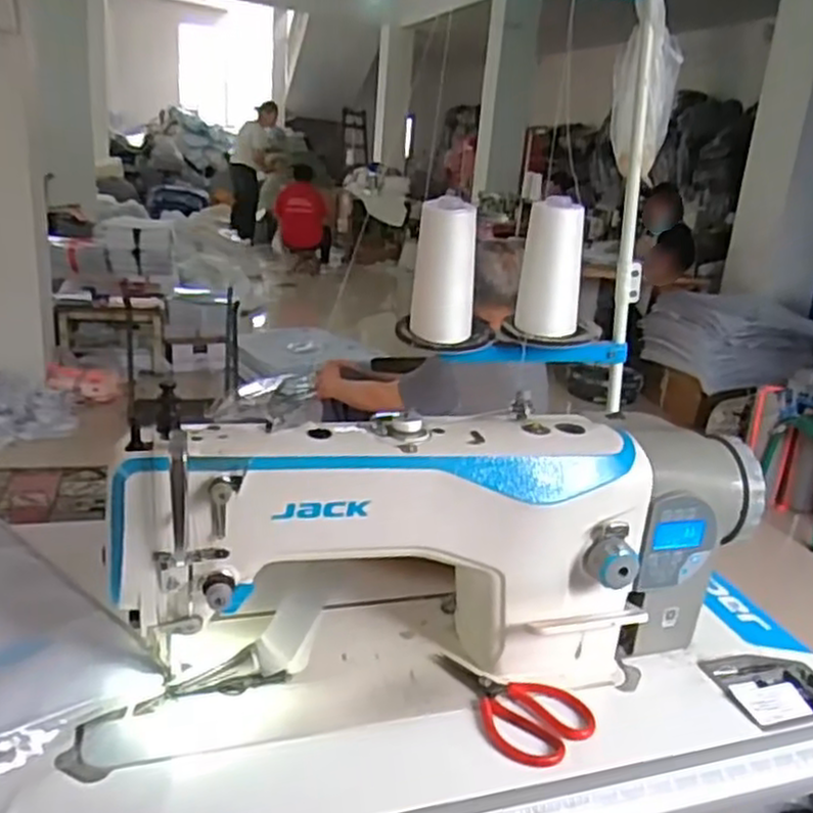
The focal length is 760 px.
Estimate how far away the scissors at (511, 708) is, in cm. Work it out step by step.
Opposite edges: (435, 662), (589, 708)
Actual size across the view ~ 14.3 cm
Size in the image = sqrt((589 - 435)**2 + (708 - 662)**2) = 161 px
Depth = focal length * actual size / size in the image = 760 * 14.3 / 161 = 67.5 cm
